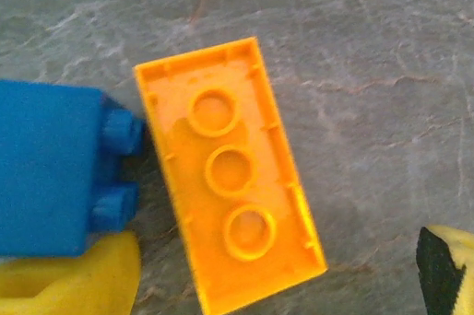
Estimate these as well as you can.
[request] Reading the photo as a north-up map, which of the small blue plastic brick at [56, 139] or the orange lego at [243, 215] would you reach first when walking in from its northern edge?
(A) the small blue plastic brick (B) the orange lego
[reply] (A)
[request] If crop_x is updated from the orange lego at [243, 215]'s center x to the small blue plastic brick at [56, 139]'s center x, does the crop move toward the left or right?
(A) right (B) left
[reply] (B)
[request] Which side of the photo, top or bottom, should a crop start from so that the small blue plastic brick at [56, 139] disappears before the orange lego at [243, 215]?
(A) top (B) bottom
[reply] (A)
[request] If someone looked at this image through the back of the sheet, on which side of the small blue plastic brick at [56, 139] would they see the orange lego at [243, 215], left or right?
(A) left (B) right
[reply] (A)
